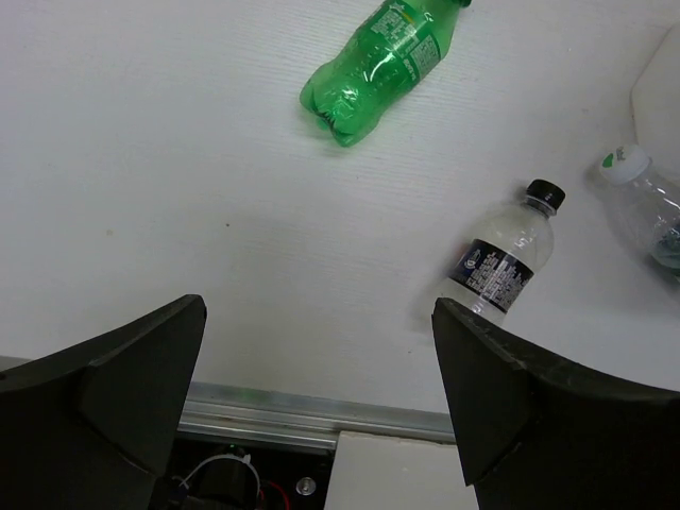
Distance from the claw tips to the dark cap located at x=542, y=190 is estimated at 0.270 metres.
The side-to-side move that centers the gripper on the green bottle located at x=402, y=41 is 0.052 metres right.
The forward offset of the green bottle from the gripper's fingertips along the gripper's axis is 0.218 metres.
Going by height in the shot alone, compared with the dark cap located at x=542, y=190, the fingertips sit lower.
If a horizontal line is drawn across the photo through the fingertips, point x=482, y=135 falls above it.
